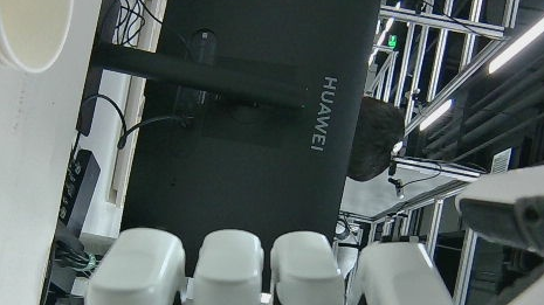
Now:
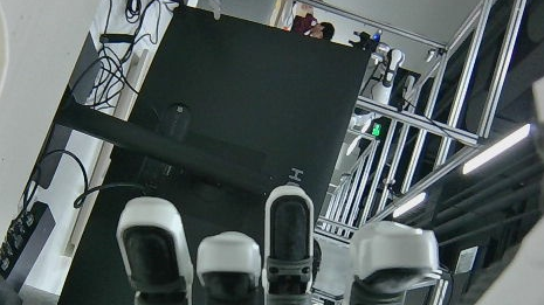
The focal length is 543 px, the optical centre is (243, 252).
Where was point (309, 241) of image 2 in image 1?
moved
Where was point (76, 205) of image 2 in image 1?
[119, 145]
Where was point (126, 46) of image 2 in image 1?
out of view
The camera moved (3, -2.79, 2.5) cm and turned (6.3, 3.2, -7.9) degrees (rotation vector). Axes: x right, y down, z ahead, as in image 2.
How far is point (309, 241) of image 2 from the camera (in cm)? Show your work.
In image 1: it moved, so can't triangulate
Depth ~ 19.4 cm
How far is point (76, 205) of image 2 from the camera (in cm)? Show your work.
In image 1: (119, 145)
Lens distortion: small
Without the rotation = (119, 145) rotated by (-6.3, -3.2, 7.9) degrees = (101, 187)
Disparity in x = 101 - 76 = 25 px
Pixels from centre = 101 - 243 = -142 px
Depth = (focal length * move right - pixels from centre * move ahead) / disparity = (543 * 3 - (-142) * 2.5) / 25 = (1629 - (-355)) / 25 = 1984 / 25 = 79.4 cm
